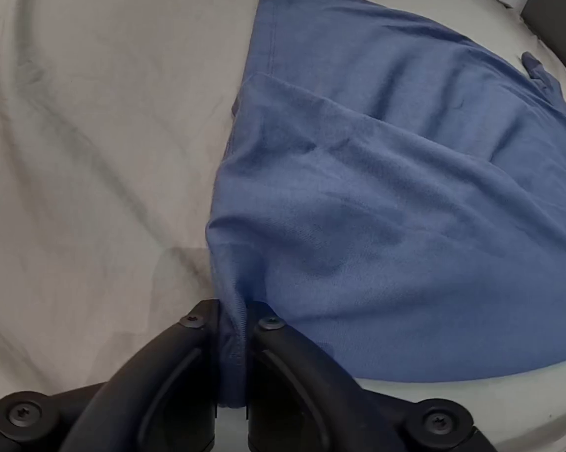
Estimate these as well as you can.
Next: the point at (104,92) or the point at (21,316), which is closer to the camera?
point at (21,316)
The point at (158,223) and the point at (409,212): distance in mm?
132
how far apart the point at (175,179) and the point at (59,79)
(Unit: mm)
131
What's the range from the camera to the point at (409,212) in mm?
151
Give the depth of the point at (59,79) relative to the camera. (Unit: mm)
137
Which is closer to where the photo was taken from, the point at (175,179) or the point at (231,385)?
point at (231,385)
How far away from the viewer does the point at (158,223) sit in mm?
122
